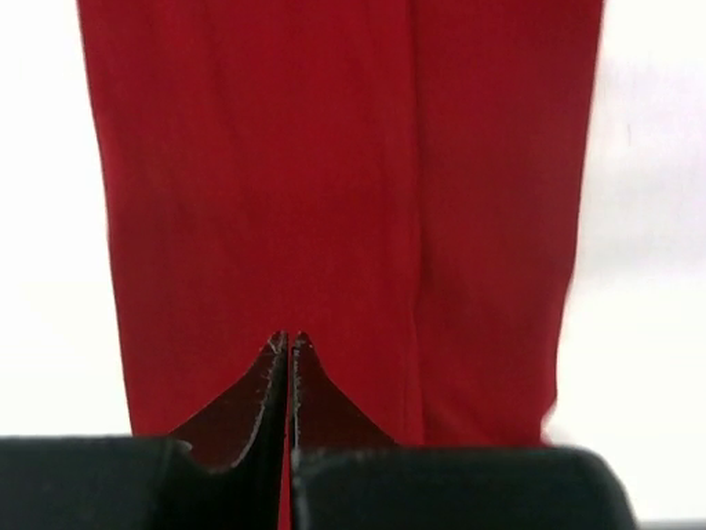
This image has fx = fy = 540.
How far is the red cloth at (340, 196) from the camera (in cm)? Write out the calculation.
True size ≈ 21.2 cm
Edge pixels: (106, 196), (578, 196)
Size in pixels = 578 − 106 = 472 px
Distance from the camera = focal length × true size / size in pixels = 540 × 21.2 / 472 = 24.3 cm
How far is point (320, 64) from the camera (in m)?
0.23
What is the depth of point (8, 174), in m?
0.25
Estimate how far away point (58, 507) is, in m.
0.03
